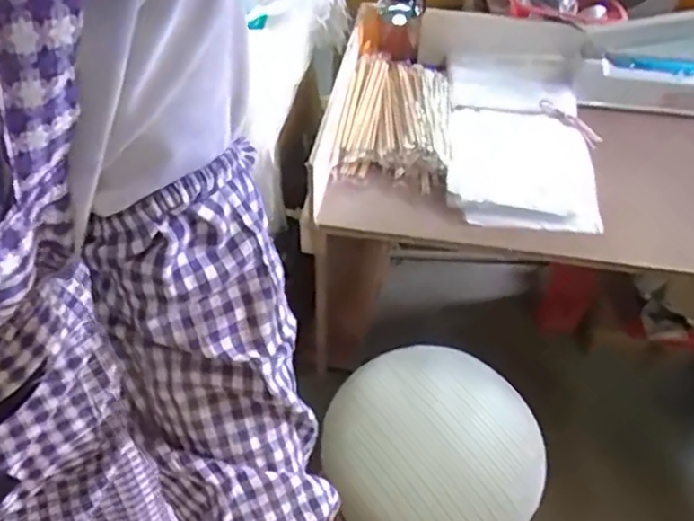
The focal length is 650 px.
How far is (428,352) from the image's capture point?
0.955 m

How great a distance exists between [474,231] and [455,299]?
0.652 metres

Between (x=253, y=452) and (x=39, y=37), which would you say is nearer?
(x=39, y=37)

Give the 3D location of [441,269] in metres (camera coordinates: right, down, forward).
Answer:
(0.237, 0.024, 1.636)

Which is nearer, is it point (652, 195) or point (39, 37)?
point (39, 37)

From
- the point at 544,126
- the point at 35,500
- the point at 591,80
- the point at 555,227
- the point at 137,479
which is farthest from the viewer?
the point at 591,80

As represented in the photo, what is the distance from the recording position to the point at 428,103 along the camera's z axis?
109.9cm

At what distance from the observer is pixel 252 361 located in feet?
1.113

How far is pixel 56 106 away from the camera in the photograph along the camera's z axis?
227 millimetres

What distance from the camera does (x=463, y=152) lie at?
3.560 ft

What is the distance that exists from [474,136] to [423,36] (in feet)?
0.831

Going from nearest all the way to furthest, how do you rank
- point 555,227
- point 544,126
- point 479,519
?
1. point 479,519
2. point 555,227
3. point 544,126

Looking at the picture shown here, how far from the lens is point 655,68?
1098mm

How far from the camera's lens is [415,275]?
5.351 ft

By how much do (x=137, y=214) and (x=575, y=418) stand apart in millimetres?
1294

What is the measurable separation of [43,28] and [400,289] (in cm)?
144.8

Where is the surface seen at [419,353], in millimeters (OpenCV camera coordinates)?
(106, 135, 950)

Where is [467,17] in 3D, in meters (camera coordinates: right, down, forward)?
(0.227, -0.458, 1.229)

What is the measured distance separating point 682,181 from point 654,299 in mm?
249

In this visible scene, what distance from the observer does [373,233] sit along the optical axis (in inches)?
39.58

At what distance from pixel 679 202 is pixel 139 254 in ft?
3.800

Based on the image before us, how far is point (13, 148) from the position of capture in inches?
8.87

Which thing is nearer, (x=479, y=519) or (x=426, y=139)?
(x=479, y=519)
